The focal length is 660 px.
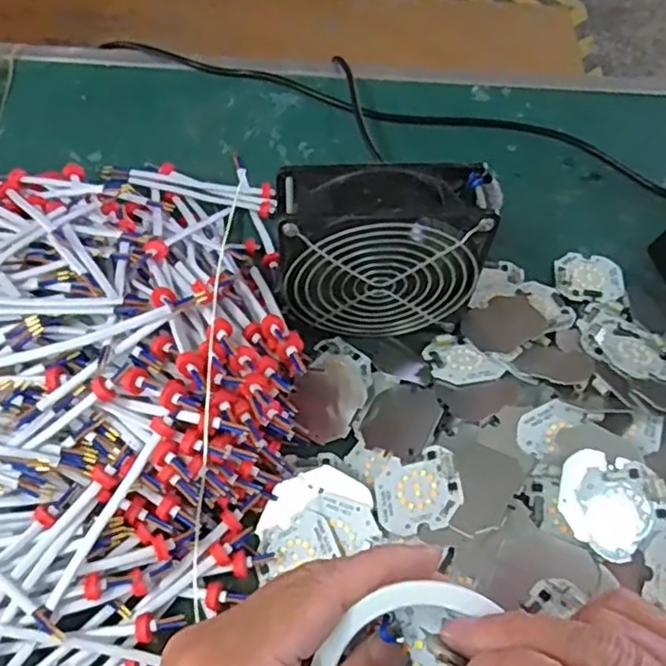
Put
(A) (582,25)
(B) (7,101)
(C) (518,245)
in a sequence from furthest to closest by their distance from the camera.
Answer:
(A) (582,25) > (B) (7,101) > (C) (518,245)

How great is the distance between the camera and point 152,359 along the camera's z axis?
13.76 inches

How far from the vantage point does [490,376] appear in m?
0.40

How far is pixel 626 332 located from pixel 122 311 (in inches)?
12.41

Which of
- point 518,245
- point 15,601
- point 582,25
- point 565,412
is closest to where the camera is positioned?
point 15,601

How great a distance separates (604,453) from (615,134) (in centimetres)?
32.5

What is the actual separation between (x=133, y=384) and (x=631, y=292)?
34.1 centimetres

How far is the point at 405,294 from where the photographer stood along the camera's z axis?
39.9 centimetres

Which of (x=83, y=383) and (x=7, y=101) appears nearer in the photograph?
(x=83, y=383)

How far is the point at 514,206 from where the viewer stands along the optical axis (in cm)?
51.0

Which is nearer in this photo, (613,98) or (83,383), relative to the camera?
(83,383)

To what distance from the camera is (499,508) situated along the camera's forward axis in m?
0.33

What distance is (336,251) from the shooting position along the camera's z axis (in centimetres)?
36.5

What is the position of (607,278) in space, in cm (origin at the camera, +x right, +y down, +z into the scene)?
(19.6, -3.9, 47.1)

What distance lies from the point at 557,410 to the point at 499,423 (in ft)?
0.11

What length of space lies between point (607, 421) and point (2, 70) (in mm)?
553

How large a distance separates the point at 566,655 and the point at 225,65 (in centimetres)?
53.7

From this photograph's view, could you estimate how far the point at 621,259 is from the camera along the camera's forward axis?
482 mm

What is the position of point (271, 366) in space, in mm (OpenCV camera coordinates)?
(-32, 17, 344)

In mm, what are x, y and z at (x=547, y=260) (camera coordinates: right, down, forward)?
(157, -53, 481)

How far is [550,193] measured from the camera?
518 millimetres

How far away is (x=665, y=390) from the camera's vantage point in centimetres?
39.1

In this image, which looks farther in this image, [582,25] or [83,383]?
[582,25]
